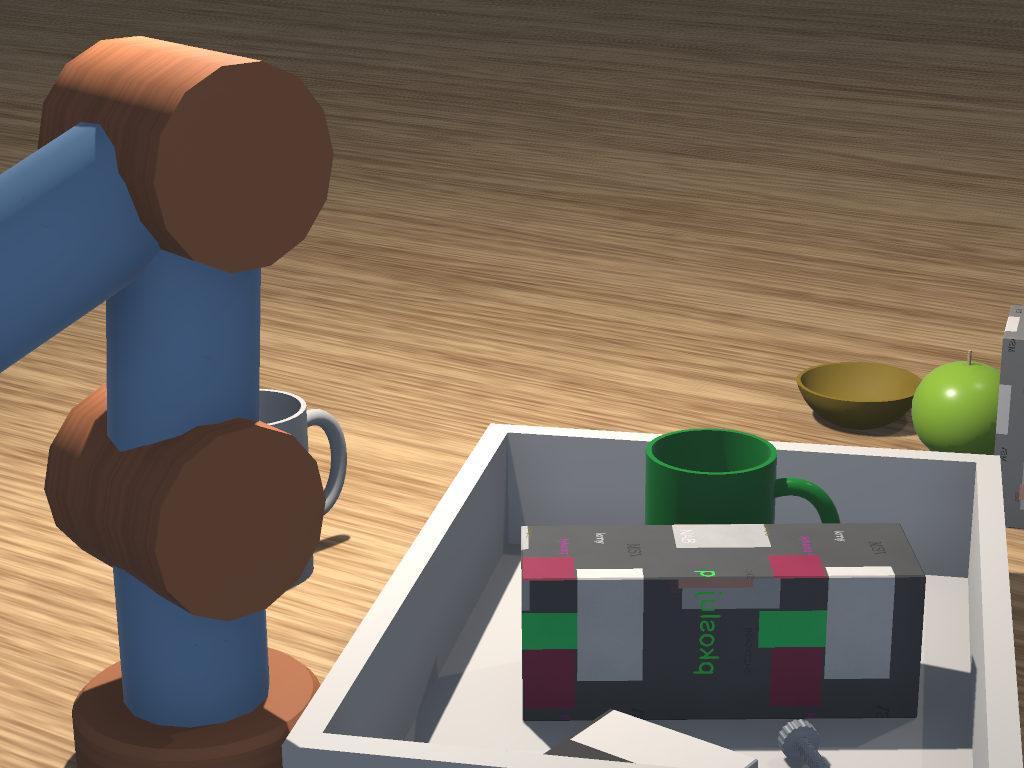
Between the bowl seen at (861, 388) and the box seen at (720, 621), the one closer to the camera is the box.
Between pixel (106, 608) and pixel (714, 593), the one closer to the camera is pixel (714, 593).
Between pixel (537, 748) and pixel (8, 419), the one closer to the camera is pixel (537, 748).
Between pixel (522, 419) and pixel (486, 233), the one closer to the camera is pixel (522, 419).
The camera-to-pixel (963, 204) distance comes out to 202 centimeters.
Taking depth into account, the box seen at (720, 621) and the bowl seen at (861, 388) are 51 centimeters apart.
